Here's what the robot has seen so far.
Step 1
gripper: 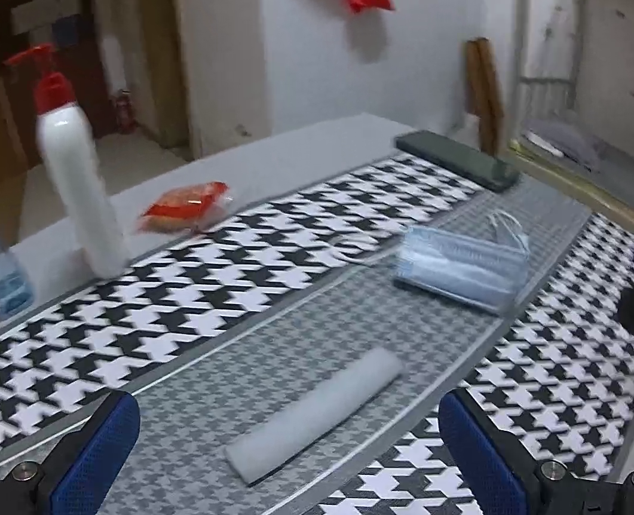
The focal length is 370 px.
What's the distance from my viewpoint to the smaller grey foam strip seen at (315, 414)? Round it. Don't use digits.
seven inches
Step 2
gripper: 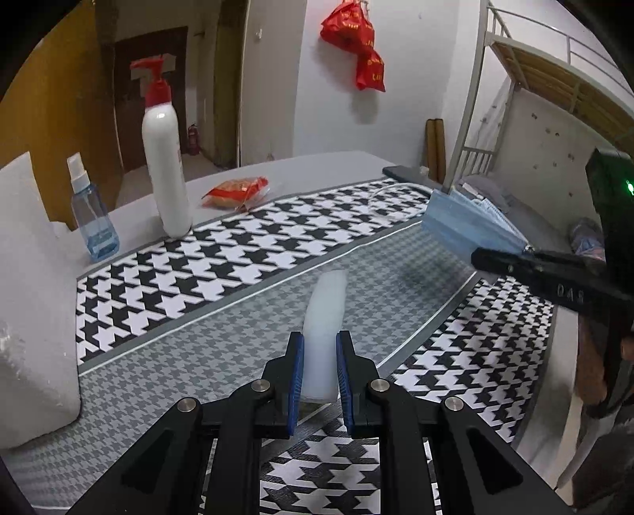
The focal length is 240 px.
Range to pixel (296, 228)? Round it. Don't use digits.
eleven inches
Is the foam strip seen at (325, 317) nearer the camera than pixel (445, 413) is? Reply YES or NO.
NO
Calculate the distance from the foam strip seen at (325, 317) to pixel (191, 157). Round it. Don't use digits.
one hundred forty inches
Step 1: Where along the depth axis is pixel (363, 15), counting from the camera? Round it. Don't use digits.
fifty-two inches
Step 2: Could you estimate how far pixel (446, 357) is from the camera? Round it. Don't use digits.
six inches
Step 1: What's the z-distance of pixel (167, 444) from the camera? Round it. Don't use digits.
seven inches
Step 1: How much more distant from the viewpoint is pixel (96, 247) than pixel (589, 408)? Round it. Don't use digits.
three inches
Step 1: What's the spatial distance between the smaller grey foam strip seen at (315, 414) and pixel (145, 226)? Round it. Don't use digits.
ten inches
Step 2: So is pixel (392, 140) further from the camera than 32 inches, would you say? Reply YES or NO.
YES
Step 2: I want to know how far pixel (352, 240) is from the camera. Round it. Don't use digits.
ten inches
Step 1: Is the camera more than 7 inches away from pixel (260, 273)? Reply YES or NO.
YES
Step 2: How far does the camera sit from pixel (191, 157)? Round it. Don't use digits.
one hundred eight inches
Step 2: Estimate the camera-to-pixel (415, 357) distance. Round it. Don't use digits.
six inches
